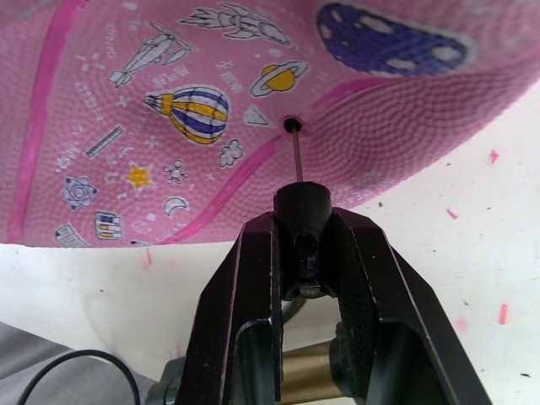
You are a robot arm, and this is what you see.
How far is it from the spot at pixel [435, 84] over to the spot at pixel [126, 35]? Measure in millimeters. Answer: 100 millimeters
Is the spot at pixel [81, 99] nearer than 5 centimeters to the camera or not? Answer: No
